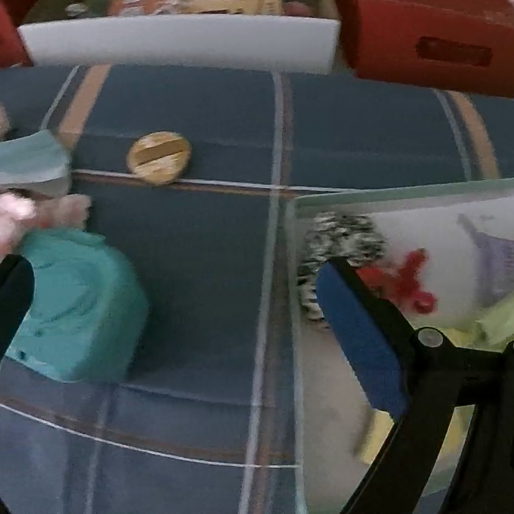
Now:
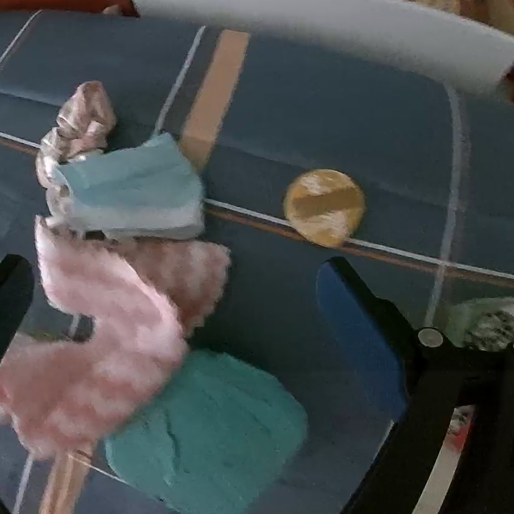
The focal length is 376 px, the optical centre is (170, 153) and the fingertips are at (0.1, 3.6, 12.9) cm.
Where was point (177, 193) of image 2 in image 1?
[51, 161]
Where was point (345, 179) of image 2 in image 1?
[173, 135]
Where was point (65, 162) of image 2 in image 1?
out of view
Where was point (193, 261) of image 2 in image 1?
[62, 204]
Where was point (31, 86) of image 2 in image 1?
out of view
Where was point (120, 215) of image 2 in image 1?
[9, 175]
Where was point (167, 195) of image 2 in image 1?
[44, 163]
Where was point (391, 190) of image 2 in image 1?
[219, 143]
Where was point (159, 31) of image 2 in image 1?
[46, 70]
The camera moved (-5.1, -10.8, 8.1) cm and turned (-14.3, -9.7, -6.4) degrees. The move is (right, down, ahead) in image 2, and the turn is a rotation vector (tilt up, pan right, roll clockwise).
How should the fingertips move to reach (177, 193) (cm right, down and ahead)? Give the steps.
Match in image 1: (51, 161)
Lens distortion: small
Without the rotation = (51, 161) rotated by (14.3, 9.7, 6.4) degrees = (121, 57)
Shift in y = 57 - 193 = -136 px
Pixels from centre = 57 - 153 = -96 px
Depth = (focal length * move down - pixels from centre * move ahead) / shift = (376 * (-10.8) - (-96) * 8.1) / (-136) = (-4060.8 - (-777.6)) / (-136) = -3283.2 / (-136) = 24.1 cm
Right of the camera = (x - centre x) * depth / focal length = (177 - 170) * 24.1 / 376 = 0.4 cm
Down from the camera = (y - centre y) * depth / focal length = (193 - 153) * 24.1 / 376 = 2.6 cm
From the fingertips = (right, down, depth) - fingertips = (0.4, 2.6, 24.1) - (0.1, 3.6, 12.9) = (0.3, -1.0, 11.2) cm
Is that point where the fingertips would close? no
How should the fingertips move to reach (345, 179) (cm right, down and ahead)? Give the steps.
Match in image 1: (173, 135)
Lens distortion: noticeable, but triangulation still works here
Without the rotation = (173, 135) rotated by (14.3, 9.7, 6.4) degrees = (247, 41)
Shift in y = 41 - 179 = -138 px
Pixels from centre = 41 - 153 = -112 px
Depth = (focal length * move down - pixels from centre * move ahead) / shift = (376 * (-10.8) - (-112) * 8.1) / (-138) = (-4060.8 - (-907.2)) / (-138) = -3153.6 / (-138) = 22.9 cm
Right of the camera ~ 11.6 cm
Down from the camera ~ 1.7 cm
From the fingertips = (right, down, depth) - fingertips = (11.6, 1.7, 22.9) - (0.1, 3.6, 12.9) = (11.5, -1.9, 10.0) cm
Is that point where the fingertips would close? no
